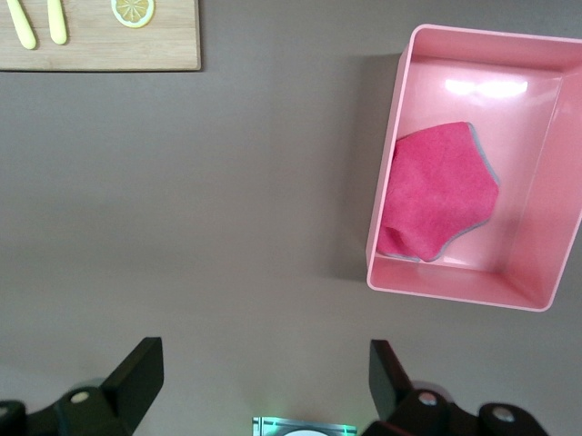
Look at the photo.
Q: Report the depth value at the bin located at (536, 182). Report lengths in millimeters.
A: Its depth is about 500mm.
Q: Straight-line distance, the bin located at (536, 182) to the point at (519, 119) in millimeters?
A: My estimate is 93mm.
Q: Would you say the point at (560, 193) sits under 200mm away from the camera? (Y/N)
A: N.
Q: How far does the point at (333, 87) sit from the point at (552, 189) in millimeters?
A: roughly 329mm
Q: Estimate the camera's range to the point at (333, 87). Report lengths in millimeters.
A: That's 495mm.
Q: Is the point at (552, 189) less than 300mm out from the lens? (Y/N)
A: N.
